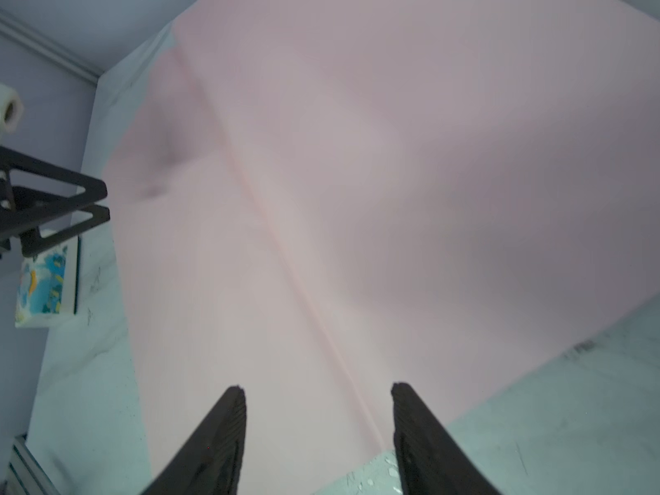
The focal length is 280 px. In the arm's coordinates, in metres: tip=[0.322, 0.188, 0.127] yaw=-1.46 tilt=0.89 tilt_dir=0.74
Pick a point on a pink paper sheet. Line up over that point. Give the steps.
Pink paper sheet: pixel (408, 188)
Going straight down, the gripper lands at: (410, 353)
Error right in the picture ≈ 0.007 m
Error up in the picture ≈ 0.106 m
Picture right, in the arm's axes = (cos(yaw), sin(yaw)) = (cos(-1.46), sin(-1.46)) = (0.111, -0.994)
Picture up, in the arm's axes = (-sin(yaw), cos(yaw)) = (0.994, 0.111)
Move = error right * picture right + error up * picture up = 0.007 * (0.111, -0.994) + 0.106 * (0.994, 0.111) = (0.106, 0.005) m
Target = tip + move = (0.322, 0.188) + (0.106, 0.005) = (0.428, 0.193) m
Distance to move = sqrt(0.106^2 + 0.005^2) = 0.106 m
Lined up already (within 0.02 m)? 0.106 >= 0.02, so no
